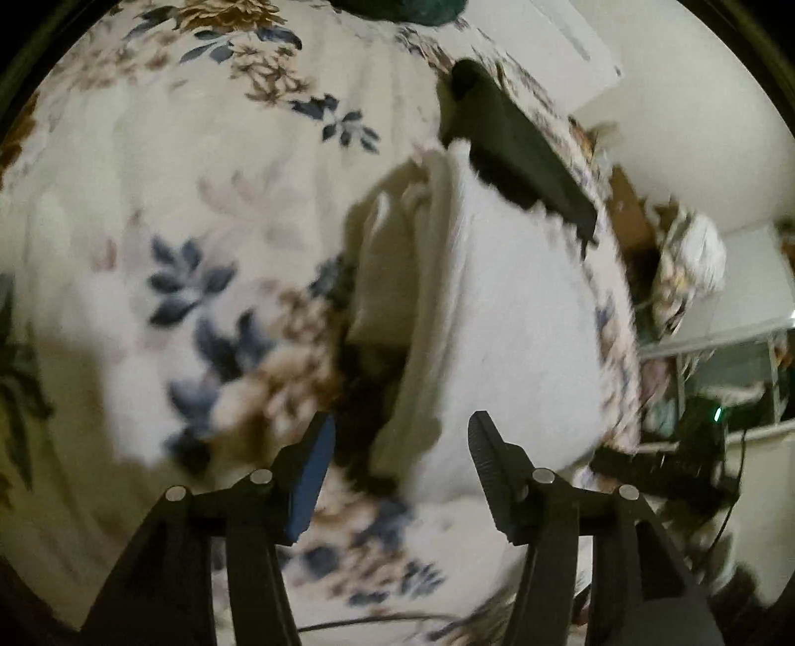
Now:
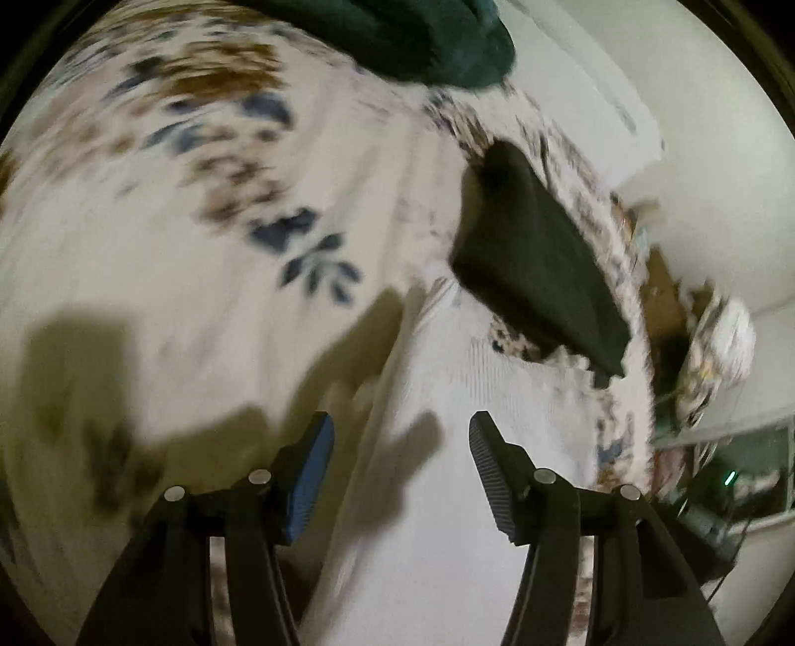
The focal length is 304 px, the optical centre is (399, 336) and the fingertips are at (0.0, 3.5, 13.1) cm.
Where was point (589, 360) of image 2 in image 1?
[563, 217]
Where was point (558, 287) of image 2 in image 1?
[531, 164]
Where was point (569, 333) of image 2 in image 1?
[544, 196]
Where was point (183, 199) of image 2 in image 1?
[235, 86]
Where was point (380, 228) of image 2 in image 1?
[386, 111]
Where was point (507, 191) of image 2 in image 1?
[475, 92]
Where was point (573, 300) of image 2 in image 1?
[543, 175]
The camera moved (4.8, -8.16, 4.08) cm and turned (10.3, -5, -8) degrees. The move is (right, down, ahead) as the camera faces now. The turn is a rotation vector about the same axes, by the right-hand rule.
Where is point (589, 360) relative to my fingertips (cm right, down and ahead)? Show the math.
Match in image 1: (563, 217)
Lens distortion: too large to triangulate
Depth by eye ≈ 28.2 cm
Right of the camera ≈ 20.4 cm
Down from the camera ≈ 2.6 cm
Offset = (right, down, depth) - fingertips = (20.4, 2.6, 28.2) - (0.0, 3.5, 13.1) = (20.4, -0.9, 15.1) cm
If I closed now, would that point be between the fingertips? no
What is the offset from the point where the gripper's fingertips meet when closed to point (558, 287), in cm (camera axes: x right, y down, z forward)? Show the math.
Match in image 1: (531, 164)
Lens distortion: too large to triangulate
Depth by eye ≈ 27.6 cm
Right of the camera ≈ 16.1 cm
Down from the camera ≈ -4.9 cm
Offset = (right, down, depth) - fingertips = (16.1, -4.9, 27.6) - (0.0, 3.5, 13.1) = (16.1, -8.4, 14.5) cm
If I closed now, would that point be between the fingertips? no
